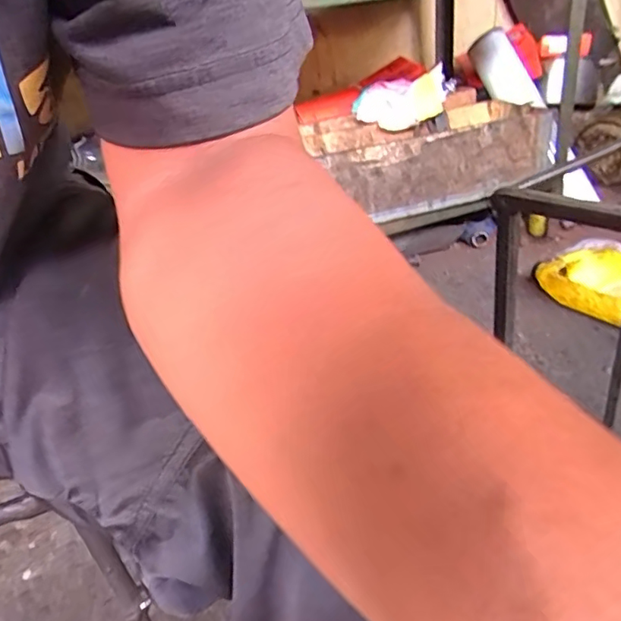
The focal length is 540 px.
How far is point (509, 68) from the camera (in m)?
1.197
